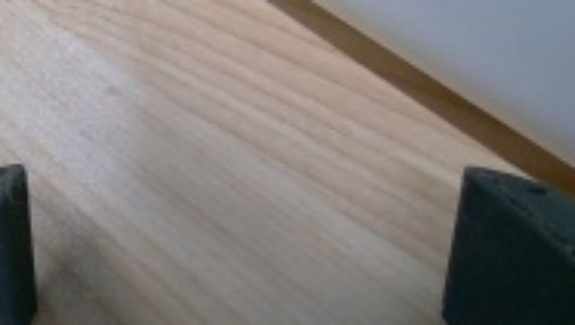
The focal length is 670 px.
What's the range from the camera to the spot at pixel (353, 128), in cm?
12.4 cm

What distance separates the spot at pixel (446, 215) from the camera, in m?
0.118 m

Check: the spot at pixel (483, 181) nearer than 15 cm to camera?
yes

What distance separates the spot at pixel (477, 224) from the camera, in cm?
8.9 cm

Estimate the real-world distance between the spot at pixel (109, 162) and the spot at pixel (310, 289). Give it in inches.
1.6 in

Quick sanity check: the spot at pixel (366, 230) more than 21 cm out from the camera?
no

